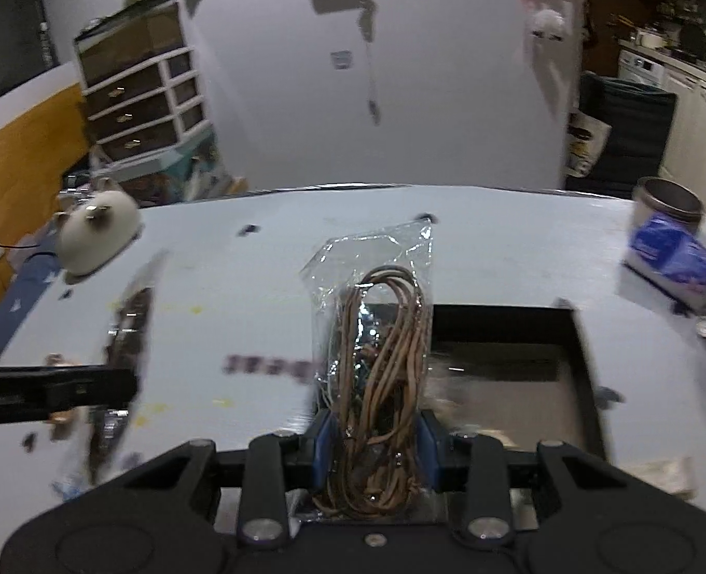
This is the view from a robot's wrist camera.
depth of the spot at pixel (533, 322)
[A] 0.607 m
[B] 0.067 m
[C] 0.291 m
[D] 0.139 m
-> [C] 0.291 m
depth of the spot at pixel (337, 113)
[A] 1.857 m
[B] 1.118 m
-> [B] 1.118 m
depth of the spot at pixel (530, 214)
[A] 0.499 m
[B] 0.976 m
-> [A] 0.499 m
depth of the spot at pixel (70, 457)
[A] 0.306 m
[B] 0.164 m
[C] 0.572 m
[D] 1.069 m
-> [A] 0.306 m
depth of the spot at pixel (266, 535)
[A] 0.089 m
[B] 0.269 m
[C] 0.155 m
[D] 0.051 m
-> [D] 0.051 m
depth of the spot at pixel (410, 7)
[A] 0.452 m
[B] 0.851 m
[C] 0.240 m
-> [B] 0.851 m
